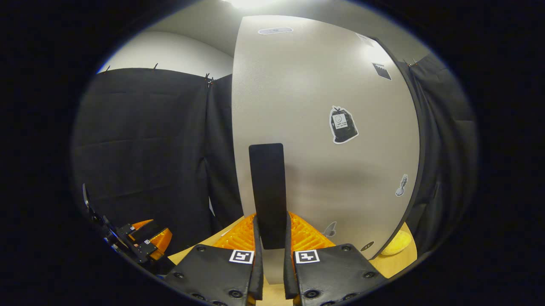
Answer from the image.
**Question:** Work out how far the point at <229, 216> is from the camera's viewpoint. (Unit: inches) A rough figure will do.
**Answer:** Approx. 50 inches.

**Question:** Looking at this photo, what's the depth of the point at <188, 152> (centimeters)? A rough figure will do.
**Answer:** Approx. 114 centimeters.

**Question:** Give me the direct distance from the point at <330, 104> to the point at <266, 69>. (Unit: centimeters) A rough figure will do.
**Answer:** Approx. 10 centimeters.

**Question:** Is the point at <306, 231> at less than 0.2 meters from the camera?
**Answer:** Yes.

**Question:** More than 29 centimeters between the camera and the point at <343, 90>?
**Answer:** No.

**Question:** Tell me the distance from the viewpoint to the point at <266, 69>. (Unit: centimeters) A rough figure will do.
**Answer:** Approx. 15 centimeters.

